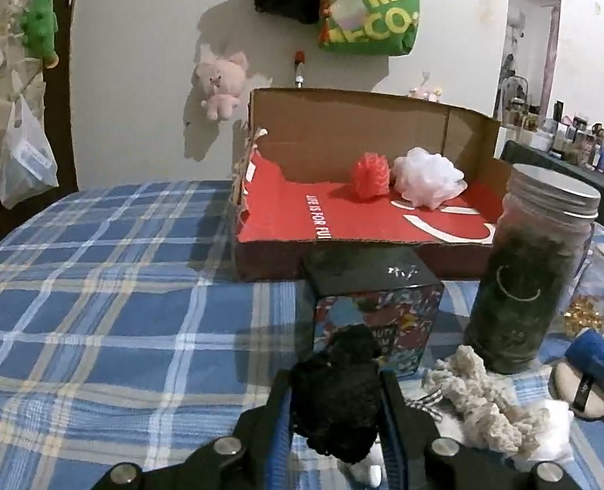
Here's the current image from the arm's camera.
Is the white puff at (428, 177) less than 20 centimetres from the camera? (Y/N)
N
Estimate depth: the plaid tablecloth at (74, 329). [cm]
21.1 centimetres
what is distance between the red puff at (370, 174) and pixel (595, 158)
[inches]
58.6 inches
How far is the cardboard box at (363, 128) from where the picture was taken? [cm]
48.0 centimetres
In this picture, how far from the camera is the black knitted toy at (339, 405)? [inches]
3.8 inches
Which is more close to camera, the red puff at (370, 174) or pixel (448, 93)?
the red puff at (370, 174)
